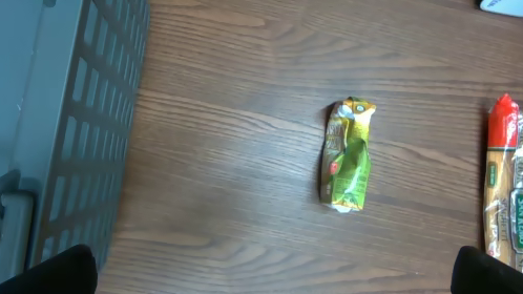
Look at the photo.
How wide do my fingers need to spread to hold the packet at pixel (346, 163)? ~2 in
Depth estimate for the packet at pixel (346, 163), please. ~15 in
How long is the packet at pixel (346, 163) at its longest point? ~5 in
